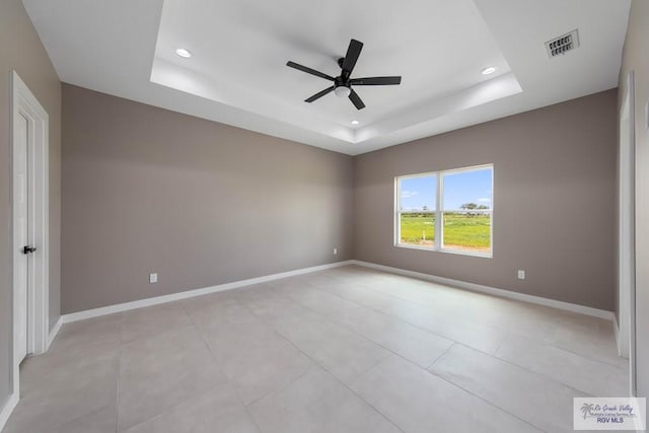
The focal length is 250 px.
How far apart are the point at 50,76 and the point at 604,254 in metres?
6.37

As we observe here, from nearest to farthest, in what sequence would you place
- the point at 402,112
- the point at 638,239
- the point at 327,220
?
the point at 638,239, the point at 402,112, the point at 327,220

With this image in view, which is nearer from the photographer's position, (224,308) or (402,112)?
(224,308)

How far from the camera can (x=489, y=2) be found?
1.79 m

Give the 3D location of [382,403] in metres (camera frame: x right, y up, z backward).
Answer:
(0.39, -1.23, -1.62)

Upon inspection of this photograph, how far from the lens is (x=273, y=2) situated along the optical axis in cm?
206

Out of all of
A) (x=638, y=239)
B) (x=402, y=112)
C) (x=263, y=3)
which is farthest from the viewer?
(x=402, y=112)

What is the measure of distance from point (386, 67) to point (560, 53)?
5.34 ft

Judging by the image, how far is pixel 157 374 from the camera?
1.92 meters

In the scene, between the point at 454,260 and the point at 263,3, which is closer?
the point at 263,3

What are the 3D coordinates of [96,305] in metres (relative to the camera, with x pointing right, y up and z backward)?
(-2.76, -1.08, -2.98)

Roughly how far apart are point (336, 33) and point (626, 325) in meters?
3.79

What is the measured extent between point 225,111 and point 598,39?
13.2ft

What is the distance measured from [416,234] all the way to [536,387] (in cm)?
341

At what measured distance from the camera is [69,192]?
2842mm

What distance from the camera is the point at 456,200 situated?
14.5 ft

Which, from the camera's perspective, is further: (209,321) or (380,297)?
(380,297)

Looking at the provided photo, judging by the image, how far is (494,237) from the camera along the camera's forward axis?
3.85 metres

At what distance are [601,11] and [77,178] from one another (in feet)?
17.0

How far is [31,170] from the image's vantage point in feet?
7.07

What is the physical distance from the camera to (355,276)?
491cm

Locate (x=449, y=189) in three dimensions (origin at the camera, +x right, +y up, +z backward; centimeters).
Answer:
(230, 50, -452)

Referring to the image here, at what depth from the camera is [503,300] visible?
3.54 meters
